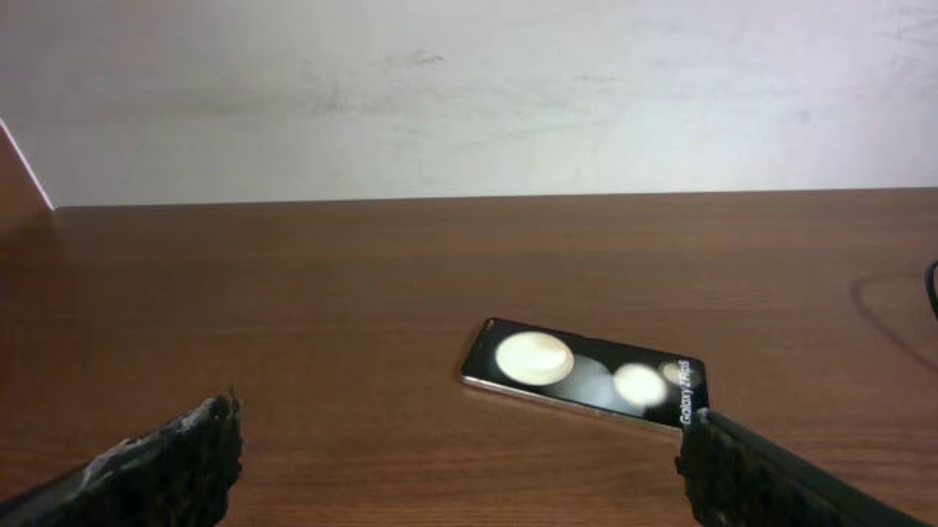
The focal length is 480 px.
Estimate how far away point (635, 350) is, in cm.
35.4
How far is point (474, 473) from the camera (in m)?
0.28
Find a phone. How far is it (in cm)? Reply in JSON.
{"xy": [562, 368], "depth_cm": 33.9}
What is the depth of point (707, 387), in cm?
32.1
